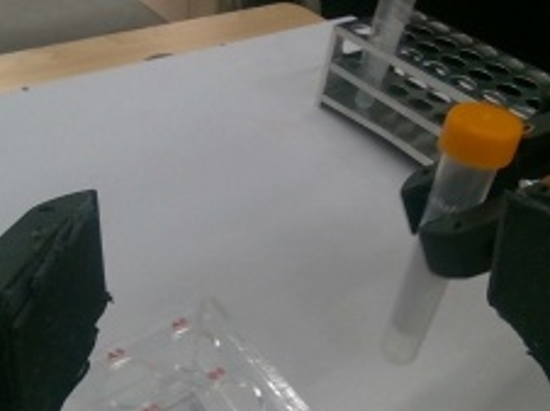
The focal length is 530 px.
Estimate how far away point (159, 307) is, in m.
0.281
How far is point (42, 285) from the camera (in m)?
0.070
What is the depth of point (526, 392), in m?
0.271
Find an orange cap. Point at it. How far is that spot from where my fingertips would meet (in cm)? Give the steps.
Where the fingertips would meet: pixel (289, 223), depth ~ 11.2 cm
Orange cap: pixel (480, 134), depth ~ 14.7 cm
Ahead = object depth - fingertip depth = 14.7 - 11.2 = 3.5 cm
Right of the fingertips ~ 5.7 cm
Down from the fingertips ~ -2.4 cm
Total distance = sqrt(ahead**2 + right**2 + down**2) = sqrt(3.5**2 + 5.7**2 + (-2.4)**2) = 7.1 cm
